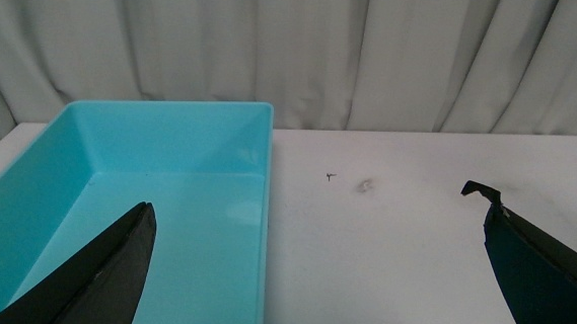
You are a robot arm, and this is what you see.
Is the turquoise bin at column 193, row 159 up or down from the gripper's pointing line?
Down
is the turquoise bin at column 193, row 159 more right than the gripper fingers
Nope
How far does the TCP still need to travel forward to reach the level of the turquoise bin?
Around 337 mm
